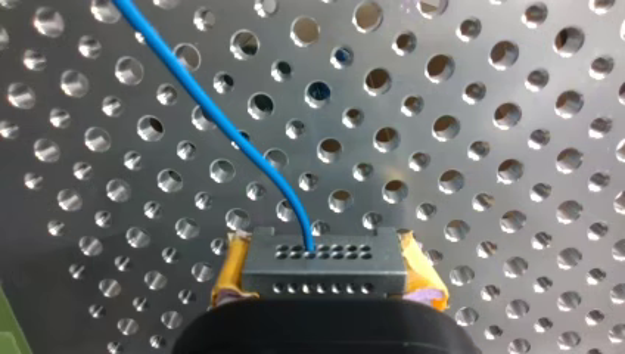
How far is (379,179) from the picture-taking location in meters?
0.16

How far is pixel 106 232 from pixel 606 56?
186 mm

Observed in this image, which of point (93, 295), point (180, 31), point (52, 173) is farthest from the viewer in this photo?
point (93, 295)

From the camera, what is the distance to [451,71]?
0.15 meters

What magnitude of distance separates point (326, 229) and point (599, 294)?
0.364 ft

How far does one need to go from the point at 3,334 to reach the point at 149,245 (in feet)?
0.28

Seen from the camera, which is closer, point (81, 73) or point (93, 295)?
point (81, 73)

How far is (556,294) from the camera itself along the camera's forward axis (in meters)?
0.18

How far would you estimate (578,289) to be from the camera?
0.17m

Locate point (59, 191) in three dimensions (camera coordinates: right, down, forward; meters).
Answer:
(-0.095, 0.001, 0.167)

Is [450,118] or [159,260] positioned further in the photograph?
[159,260]

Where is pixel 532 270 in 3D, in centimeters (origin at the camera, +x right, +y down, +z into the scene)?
(8.5, 3.1, 17.3)

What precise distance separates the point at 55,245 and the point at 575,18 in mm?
202

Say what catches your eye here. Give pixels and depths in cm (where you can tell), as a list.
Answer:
- blue cable [221, 123]
- connector [325, 260]: 11.2 cm

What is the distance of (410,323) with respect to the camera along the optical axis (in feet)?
0.26

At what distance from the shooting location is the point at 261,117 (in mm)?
154

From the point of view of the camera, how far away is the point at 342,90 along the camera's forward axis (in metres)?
0.15

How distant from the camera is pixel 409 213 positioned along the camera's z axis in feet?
0.54
